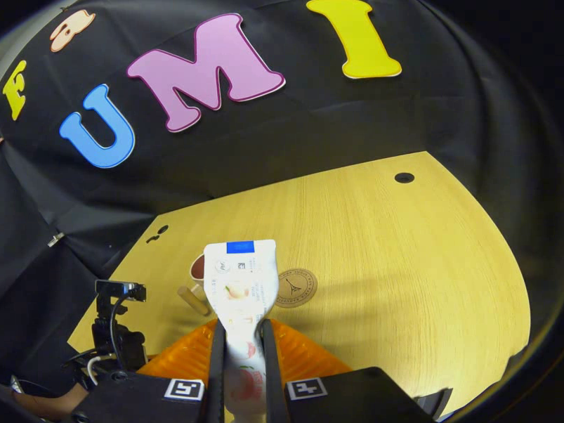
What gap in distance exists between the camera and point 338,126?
58.6 cm

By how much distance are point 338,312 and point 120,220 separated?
0.986 m

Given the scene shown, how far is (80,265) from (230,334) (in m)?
1.225

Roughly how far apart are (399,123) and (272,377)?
70.4 centimetres

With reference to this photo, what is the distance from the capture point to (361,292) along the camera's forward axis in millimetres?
339

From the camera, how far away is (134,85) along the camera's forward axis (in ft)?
1.442

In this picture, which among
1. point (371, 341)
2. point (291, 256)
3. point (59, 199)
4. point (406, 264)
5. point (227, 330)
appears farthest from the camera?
point (59, 199)

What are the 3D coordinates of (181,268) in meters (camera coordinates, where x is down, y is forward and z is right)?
(0.182, 0.566, -0.276)

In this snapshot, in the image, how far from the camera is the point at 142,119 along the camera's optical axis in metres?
0.524

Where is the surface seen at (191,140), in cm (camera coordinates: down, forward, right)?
(-24.5, 60.7, -26.1)

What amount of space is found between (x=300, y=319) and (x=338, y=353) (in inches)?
3.84

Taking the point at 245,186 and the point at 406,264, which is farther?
the point at 245,186

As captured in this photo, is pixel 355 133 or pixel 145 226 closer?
pixel 355 133

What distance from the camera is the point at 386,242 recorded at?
40.7 centimetres

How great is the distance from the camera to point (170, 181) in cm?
72.6

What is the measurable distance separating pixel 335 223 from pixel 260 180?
0.337 meters

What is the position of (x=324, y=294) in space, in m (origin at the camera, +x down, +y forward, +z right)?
(0.159, 0.365, 0.078)

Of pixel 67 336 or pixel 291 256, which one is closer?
pixel 291 256

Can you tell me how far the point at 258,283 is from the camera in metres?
0.124

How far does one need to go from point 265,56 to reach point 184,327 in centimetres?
73.1

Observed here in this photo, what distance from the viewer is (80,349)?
1.158 feet

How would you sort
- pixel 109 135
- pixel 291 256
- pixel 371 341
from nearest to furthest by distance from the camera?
1. pixel 371 341
2. pixel 291 256
3. pixel 109 135

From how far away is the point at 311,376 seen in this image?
0.237 feet
